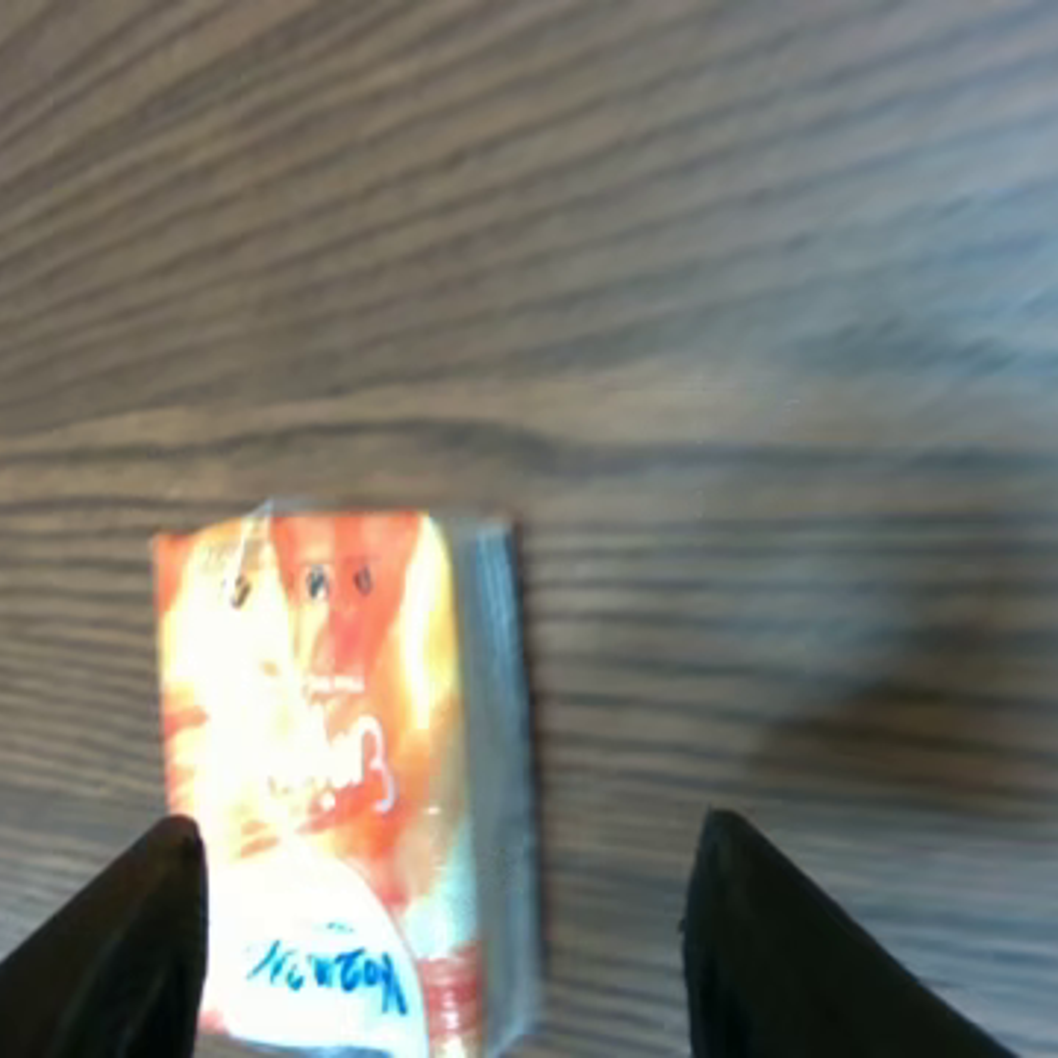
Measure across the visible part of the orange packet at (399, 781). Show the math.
True size ≈ 5.4 cm
Opposite edges: (167, 795), (531, 774)
Size in the image = √((531 - 167)² + (795 - 774)²) = 365 px
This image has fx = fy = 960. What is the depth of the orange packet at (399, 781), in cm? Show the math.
Depth = focal length · true size / size in the image = 960 · 5.4 / 365 = 14.2 cm
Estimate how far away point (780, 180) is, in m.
0.127
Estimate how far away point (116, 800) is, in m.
0.184
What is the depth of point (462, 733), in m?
0.126
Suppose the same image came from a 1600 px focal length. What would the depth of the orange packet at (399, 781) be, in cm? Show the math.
Depth = focal length · true size / size in the image = 1600 · 5.4 / 365 = 23.7 cm
